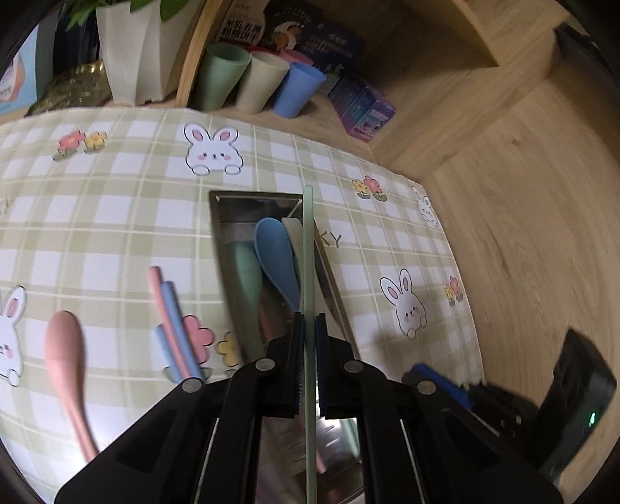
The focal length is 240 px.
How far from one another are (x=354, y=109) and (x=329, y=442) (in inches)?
23.28

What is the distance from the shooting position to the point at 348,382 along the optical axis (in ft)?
0.243

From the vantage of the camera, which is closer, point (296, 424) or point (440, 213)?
point (296, 424)

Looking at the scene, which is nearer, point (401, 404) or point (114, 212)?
point (401, 404)

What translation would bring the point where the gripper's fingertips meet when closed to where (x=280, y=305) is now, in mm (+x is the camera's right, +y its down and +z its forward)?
(-25, 9, 84)

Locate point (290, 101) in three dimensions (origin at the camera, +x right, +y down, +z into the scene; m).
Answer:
(-0.033, -0.283, 0.364)

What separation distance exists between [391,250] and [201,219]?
25.9 centimetres

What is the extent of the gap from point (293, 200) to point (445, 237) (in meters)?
0.400

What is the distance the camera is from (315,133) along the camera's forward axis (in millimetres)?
420

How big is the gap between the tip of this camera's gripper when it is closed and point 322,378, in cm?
5.5

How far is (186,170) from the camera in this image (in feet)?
0.726

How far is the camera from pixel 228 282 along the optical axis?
0.158 m

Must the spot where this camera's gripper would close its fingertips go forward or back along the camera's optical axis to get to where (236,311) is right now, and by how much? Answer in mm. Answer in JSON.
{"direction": "forward", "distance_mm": 22}

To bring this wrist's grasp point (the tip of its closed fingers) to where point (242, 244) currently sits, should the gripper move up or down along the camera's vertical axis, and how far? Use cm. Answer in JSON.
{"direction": "up", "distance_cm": 4.7}

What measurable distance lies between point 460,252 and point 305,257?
45.1 centimetres

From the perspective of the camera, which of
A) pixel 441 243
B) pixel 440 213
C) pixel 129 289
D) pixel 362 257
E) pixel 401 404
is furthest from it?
pixel 440 213

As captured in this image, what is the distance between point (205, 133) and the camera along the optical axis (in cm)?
25.5

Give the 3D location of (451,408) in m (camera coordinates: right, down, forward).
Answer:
(0.044, 0.047, 0.053)

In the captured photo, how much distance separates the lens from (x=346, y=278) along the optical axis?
267mm

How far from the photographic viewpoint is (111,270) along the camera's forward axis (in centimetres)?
14.6

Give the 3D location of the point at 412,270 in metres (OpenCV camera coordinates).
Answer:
(0.162, 0.019, 0.346)

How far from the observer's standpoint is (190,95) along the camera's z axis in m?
0.246

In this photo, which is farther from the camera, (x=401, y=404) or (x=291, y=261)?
(x=291, y=261)

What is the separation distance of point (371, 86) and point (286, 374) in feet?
1.938

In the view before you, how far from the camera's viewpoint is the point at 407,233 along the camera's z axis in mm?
381

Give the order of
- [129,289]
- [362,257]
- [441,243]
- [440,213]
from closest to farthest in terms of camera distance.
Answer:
1. [129,289]
2. [362,257]
3. [441,243]
4. [440,213]

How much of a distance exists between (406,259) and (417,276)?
0.106 feet
